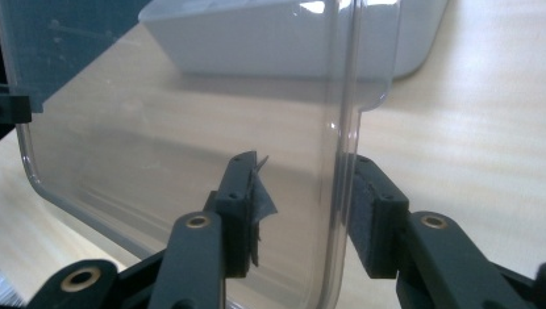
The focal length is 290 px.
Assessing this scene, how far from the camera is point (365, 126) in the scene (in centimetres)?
21.8

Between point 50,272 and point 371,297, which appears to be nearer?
point 371,297

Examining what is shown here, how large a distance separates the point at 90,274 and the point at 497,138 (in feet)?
0.710

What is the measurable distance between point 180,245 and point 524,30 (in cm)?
29.0

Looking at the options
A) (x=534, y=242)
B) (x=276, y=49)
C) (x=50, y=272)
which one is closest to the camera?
(x=534, y=242)

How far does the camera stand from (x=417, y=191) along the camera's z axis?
175 millimetres

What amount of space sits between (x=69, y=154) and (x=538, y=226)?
343 millimetres

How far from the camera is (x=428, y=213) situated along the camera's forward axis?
0.075 meters

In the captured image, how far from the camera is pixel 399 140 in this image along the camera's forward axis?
20.1 cm

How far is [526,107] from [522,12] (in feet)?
0.349

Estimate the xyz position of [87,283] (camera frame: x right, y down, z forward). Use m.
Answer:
(-0.035, 0.024, 0.054)

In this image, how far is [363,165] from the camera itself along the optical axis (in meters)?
0.103

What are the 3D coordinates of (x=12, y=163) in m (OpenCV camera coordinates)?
(-0.359, 0.013, 0.390)

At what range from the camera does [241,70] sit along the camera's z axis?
206 millimetres

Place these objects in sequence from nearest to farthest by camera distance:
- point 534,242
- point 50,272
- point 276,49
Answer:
point 534,242, point 276,49, point 50,272

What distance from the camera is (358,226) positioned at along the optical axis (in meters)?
0.089

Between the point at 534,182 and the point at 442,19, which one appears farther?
the point at 442,19

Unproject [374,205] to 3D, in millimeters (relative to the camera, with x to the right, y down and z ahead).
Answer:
(27, 14, 77)

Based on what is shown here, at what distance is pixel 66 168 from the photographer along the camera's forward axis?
0.258m

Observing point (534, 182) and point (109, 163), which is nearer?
point (534, 182)

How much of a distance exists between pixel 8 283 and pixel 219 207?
0.299 meters

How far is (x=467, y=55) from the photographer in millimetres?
225

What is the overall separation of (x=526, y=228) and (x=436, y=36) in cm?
17.8
